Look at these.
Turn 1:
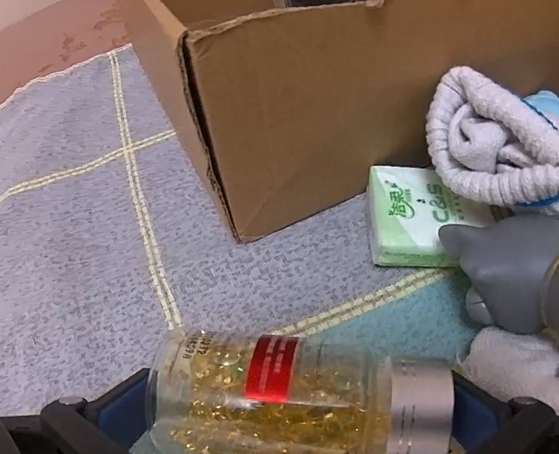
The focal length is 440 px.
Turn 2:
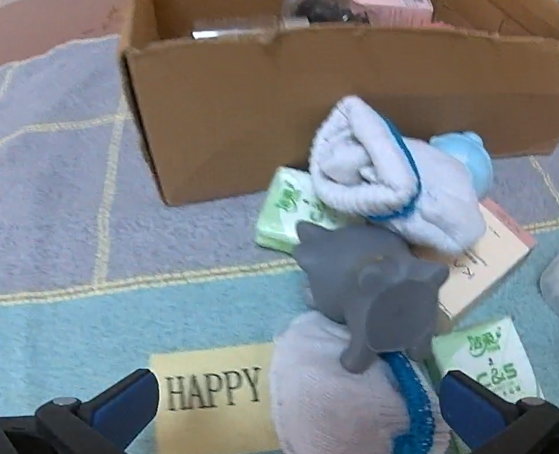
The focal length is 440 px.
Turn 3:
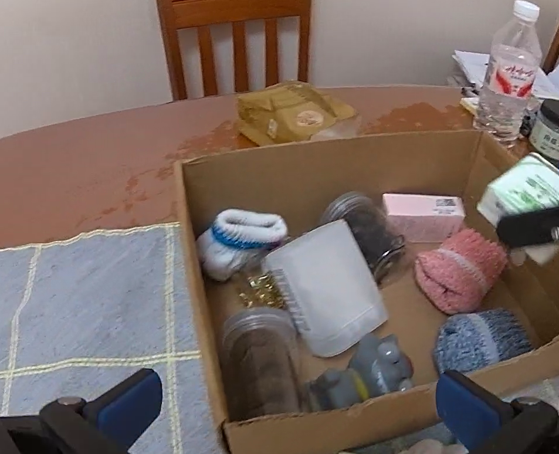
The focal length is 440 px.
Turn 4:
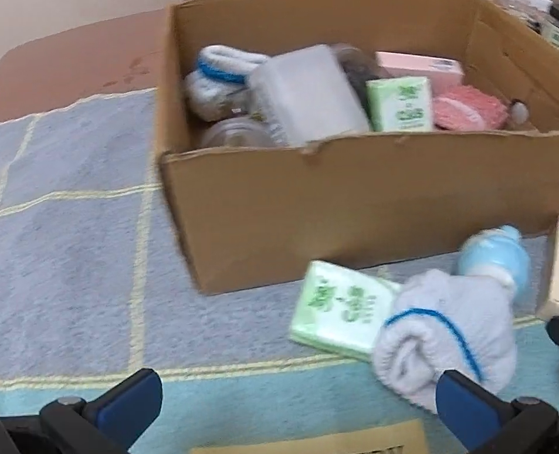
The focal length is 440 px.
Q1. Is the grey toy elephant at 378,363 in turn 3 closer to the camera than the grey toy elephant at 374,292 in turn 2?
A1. nope

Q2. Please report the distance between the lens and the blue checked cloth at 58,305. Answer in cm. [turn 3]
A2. 34.4

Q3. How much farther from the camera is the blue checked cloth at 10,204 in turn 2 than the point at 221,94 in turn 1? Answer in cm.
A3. 12.0

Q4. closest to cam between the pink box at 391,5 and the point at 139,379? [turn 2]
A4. point at 139,379

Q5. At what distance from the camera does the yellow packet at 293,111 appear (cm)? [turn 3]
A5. 47.1

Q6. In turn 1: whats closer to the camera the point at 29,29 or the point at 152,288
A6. point at 152,288

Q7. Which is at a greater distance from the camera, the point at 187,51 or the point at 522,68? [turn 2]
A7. point at 522,68

